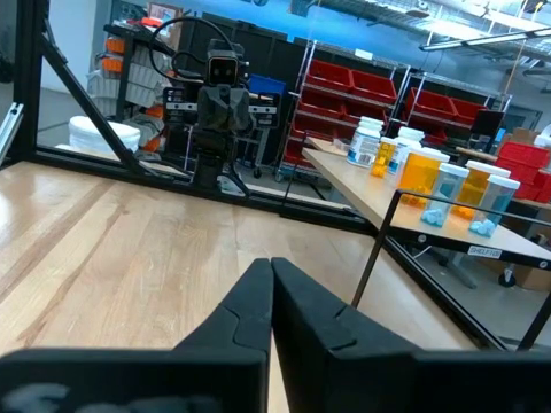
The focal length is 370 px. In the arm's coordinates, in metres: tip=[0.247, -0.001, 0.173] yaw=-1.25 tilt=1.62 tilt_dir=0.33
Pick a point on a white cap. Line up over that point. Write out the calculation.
White cap: pixel (481, 166)
Spot straight below the gripper: below the image
Error right in the image ≈ 0.288 m
Error up in the image ≈ 0.337 m
Image right, in the arm's axes = (cos(yaw), sin(yaw)) = (cos(-1.25), sin(-1.25)) = (0.315, -0.949)
Image up, in the arm's axes = (-sin(yaw), cos(yaw)) = (0.949, 0.315)
Move = error right × image right + error up × image up = 0.288 × (0.315, -0.949) + 0.337 × (0.949, 0.315) = (0.411, -0.167) m
New position = tip + move = (0.247, -0.001) + (0.411, -0.167) = (0.658, -0.168) m
Length of the move = √(0.411² + (-0.167)²) = 0.444 m
Lined up before moving (within 0.02 m)? 0.444 ≥ 0.02, so no
